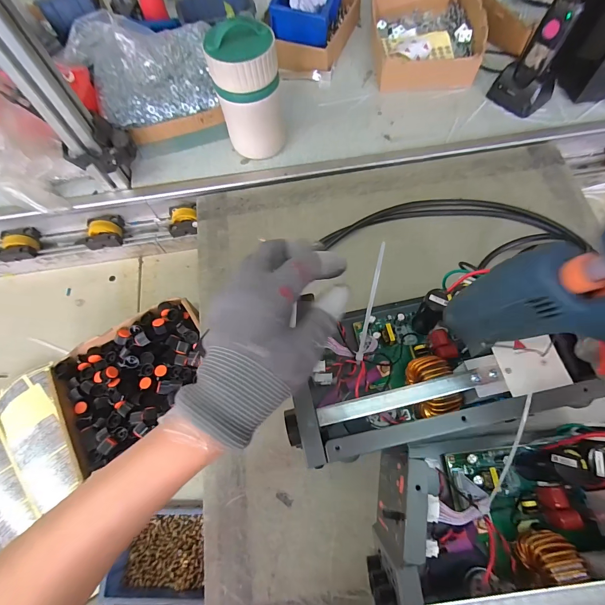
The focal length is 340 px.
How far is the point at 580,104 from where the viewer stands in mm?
589

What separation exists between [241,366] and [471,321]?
16.3cm

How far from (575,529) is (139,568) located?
463 millimetres

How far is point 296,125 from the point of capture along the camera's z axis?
0.602 m

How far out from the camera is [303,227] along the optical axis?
52.4 cm

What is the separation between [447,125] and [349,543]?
65.1cm

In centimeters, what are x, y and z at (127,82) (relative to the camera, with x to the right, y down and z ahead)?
(-28.1, -35.4, 58.2)

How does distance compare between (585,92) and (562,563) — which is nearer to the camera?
(562,563)

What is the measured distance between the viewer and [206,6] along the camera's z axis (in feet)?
2.272

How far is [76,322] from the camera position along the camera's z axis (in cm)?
59.8

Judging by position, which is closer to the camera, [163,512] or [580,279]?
[580,279]

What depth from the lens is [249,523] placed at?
0.361 m

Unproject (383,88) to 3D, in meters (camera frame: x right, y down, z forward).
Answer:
(0.149, -0.390, 0.633)

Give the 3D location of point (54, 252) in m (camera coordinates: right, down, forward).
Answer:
(-0.430, -0.086, 0.615)

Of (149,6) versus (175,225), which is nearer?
(175,225)

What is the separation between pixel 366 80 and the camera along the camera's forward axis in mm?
662

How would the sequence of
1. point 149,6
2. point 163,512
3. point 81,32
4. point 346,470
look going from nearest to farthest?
point 346,470 → point 163,512 → point 81,32 → point 149,6

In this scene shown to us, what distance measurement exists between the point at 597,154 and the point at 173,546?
0.912 m

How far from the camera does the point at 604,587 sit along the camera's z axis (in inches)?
8.19

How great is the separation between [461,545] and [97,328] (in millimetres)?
607

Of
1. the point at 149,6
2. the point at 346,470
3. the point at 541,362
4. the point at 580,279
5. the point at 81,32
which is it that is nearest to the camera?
the point at 580,279

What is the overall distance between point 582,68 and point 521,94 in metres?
0.100

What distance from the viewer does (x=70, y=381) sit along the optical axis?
19.30 inches
